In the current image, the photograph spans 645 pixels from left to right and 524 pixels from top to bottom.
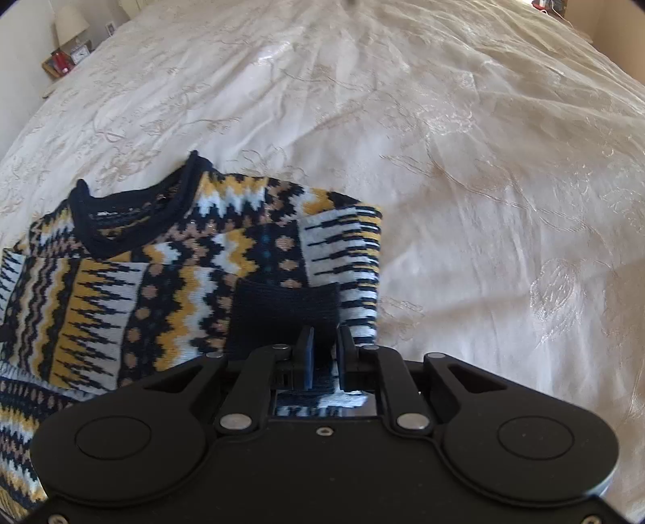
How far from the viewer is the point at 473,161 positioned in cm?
21.0

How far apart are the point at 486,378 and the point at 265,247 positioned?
0.526 feet

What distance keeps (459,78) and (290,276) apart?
0.309m

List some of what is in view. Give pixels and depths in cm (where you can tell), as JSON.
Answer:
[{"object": "cream embroidered bedspread", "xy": [463, 181], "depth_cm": 20.4}, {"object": "lamp", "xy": [70, 24]}, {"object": "sweater", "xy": [161, 282], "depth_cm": 18.7}, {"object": "navy cuff", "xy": [281, 315], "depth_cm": 17.1}]

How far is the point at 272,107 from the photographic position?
0.277 m

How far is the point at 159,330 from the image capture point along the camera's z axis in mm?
168

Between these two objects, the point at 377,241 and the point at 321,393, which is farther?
the point at 377,241

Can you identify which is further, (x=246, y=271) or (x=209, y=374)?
(x=246, y=271)

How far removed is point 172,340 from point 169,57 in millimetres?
562

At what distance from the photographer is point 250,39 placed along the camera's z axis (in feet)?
1.354

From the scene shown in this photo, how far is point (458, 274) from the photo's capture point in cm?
18.0

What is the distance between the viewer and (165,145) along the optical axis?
27.0cm

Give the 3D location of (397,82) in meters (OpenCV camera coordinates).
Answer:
(0.080, -0.205, 0.288)

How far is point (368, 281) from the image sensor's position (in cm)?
17.9

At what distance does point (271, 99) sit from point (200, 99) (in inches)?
4.03

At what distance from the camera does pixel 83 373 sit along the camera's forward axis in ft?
0.510

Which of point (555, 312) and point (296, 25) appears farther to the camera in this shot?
point (296, 25)

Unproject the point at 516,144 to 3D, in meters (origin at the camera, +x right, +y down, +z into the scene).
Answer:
(0.164, -0.104, 0.208)
